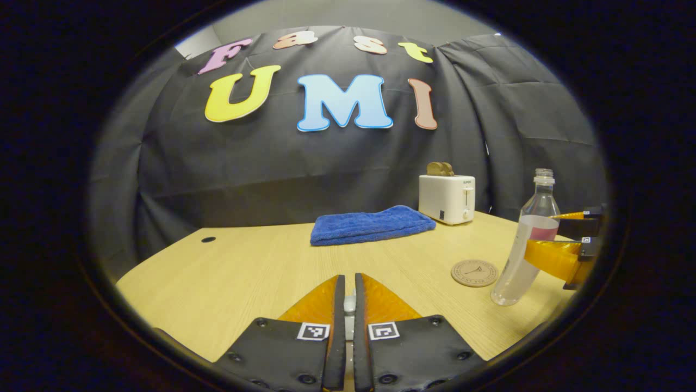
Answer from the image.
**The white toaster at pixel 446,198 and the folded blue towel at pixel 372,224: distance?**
26.3 centimetres

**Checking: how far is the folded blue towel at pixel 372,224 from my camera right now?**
50.5 centimetres

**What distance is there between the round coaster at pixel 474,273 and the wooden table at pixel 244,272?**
45.2 centimetres

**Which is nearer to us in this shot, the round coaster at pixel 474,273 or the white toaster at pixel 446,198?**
the round coaster

